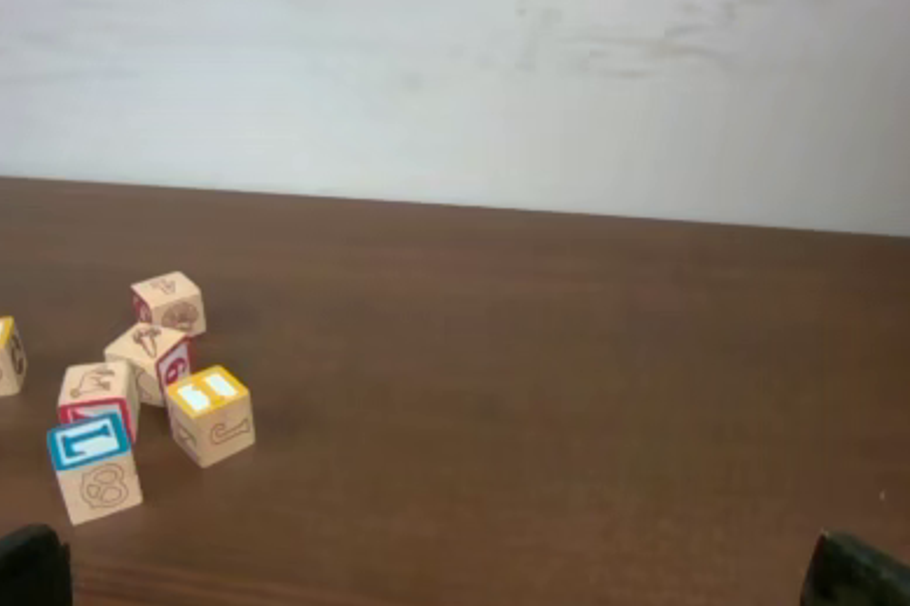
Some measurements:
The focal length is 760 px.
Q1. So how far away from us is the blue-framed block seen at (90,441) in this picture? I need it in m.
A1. 0.322

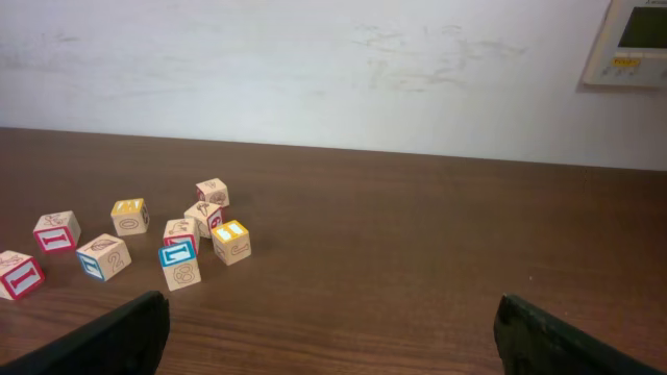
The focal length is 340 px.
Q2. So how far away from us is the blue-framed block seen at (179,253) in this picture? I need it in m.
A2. 0.322

